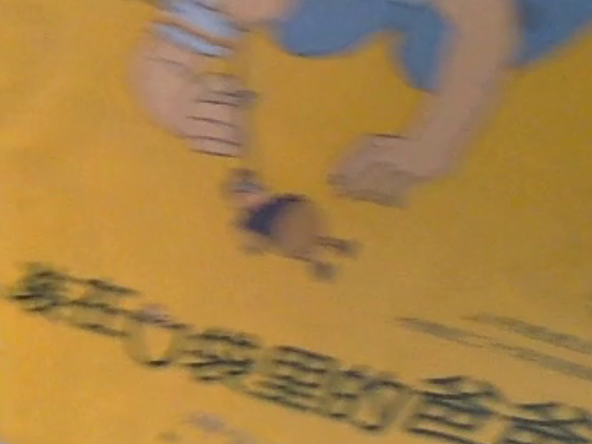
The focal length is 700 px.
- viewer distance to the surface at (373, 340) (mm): 123
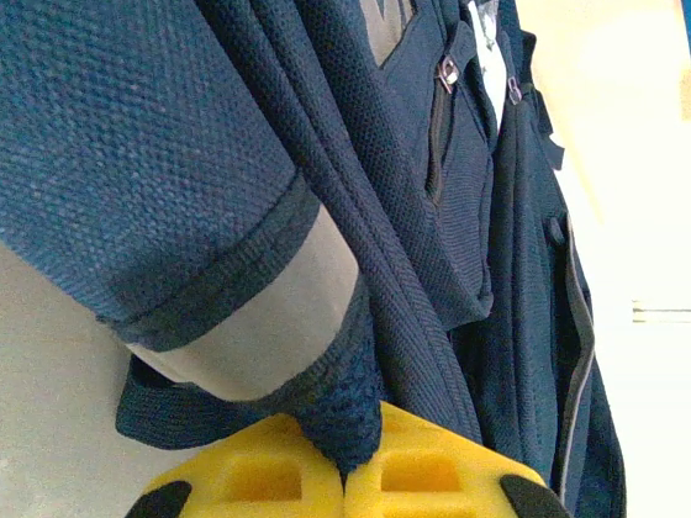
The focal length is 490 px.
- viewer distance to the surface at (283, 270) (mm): 61
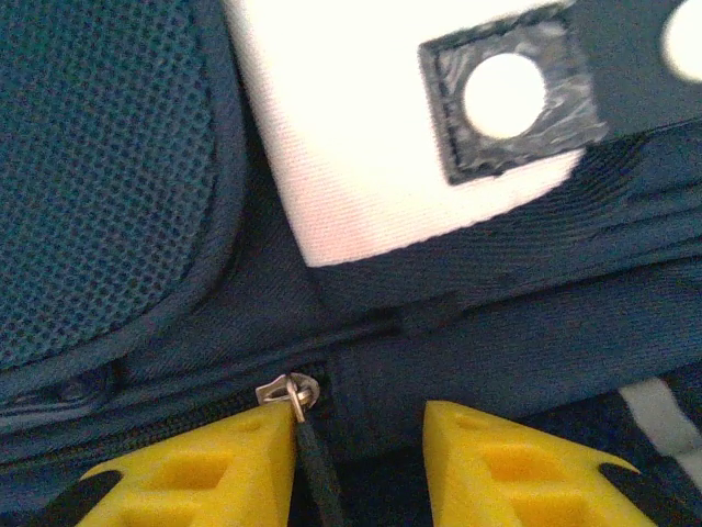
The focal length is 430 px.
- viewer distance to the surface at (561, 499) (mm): 58
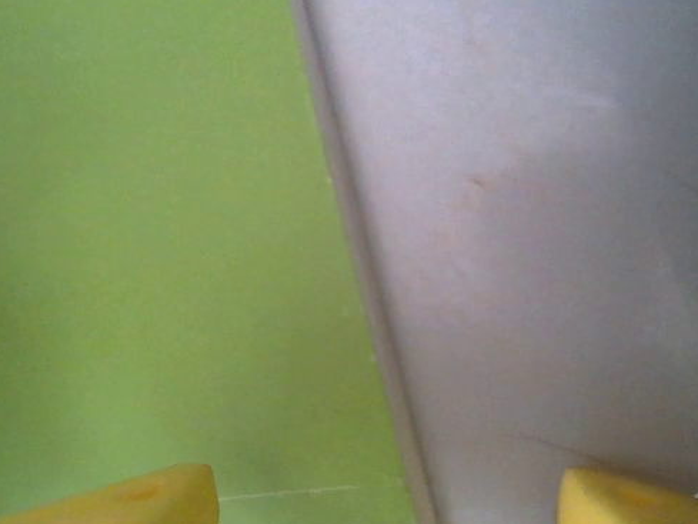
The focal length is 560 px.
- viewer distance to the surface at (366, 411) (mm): 103
